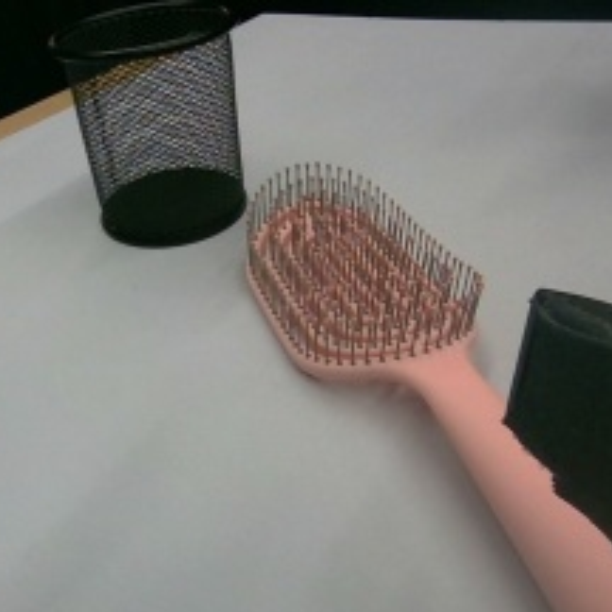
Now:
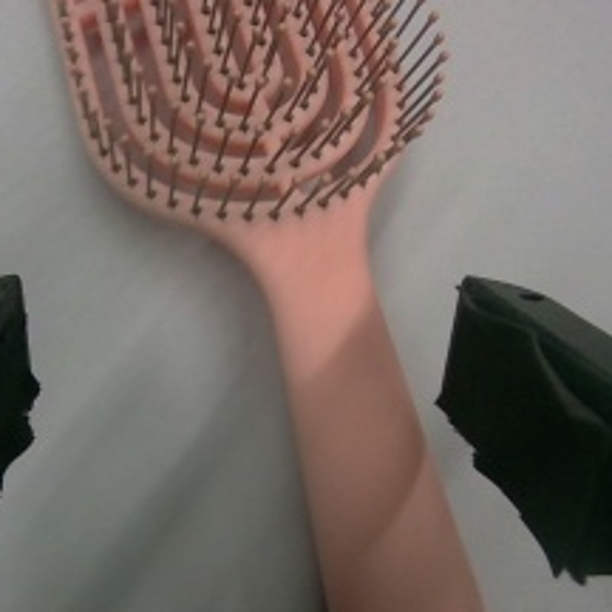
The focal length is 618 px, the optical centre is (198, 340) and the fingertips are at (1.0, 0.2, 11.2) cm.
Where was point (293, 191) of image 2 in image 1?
[419, 345]
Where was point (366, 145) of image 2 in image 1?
[457, 330]
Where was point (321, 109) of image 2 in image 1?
[423, 320]
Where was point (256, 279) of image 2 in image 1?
[413, 389]
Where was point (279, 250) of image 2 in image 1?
[420, 367]
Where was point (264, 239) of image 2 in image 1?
[410, 364]
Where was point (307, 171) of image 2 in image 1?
[424, 338]
